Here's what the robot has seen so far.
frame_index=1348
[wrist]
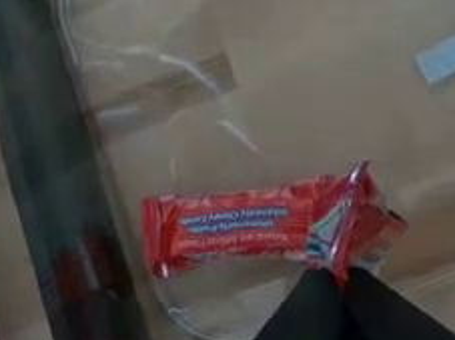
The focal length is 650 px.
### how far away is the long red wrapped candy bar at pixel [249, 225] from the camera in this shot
7 inches

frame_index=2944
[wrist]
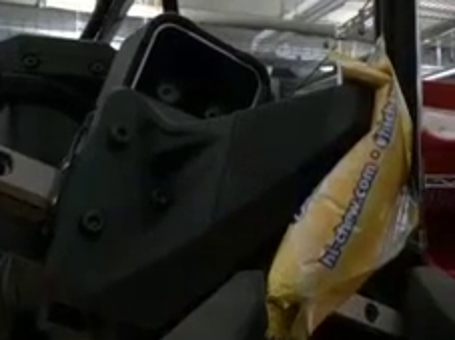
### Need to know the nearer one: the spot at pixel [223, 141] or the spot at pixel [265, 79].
the spot at pixel [223, 141]

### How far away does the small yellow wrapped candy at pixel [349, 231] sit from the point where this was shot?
5 inches

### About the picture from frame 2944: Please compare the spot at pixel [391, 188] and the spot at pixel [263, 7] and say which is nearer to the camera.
the spot at pixel [391, 188]

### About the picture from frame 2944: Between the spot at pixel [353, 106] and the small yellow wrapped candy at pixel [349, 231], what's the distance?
1 inch

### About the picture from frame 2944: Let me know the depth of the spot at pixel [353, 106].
5 inches

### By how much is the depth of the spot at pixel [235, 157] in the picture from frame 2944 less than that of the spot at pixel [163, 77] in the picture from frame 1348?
3 inches

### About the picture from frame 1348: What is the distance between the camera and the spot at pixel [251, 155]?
8 inches

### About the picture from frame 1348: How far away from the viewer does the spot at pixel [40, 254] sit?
8 inches

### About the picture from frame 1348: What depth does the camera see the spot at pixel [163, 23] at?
8 inches

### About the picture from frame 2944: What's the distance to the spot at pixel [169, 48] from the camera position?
8 inches

